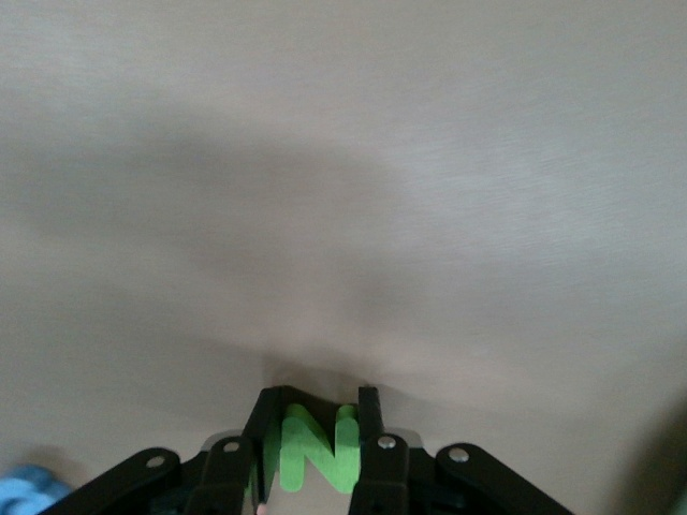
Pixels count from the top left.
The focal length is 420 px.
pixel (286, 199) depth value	5.8 in.
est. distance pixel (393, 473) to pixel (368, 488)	0.5 in.
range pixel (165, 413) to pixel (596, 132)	7.5 in.
